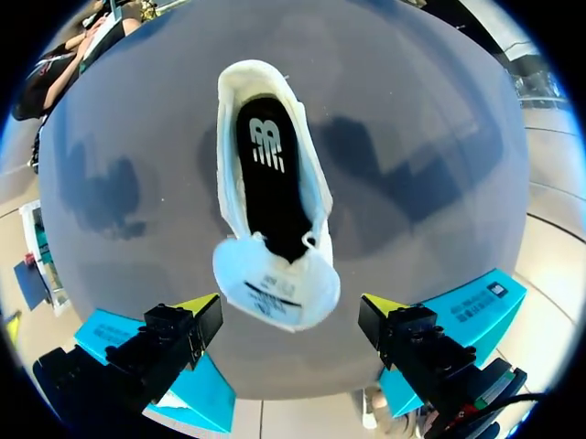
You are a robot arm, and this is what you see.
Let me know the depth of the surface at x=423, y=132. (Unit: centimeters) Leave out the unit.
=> 21.3
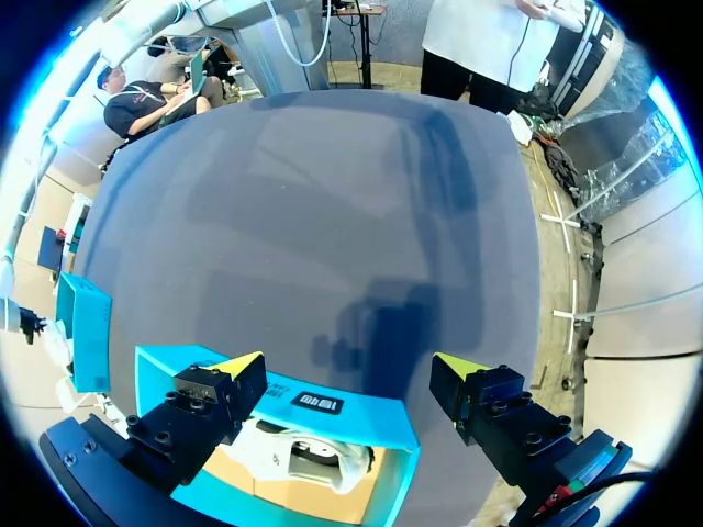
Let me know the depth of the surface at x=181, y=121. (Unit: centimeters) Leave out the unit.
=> 53.7
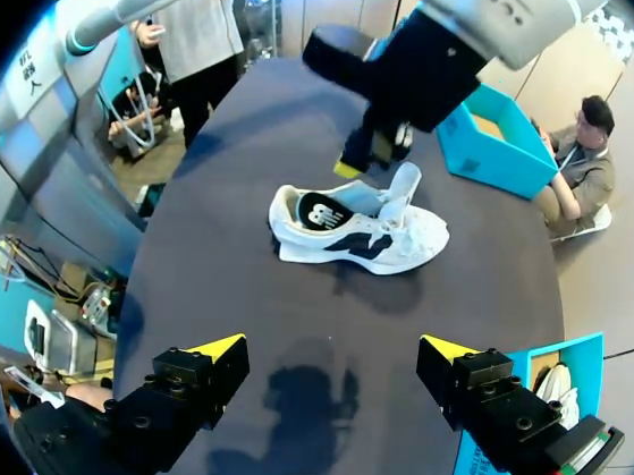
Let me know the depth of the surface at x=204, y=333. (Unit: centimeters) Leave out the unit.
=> 32.8
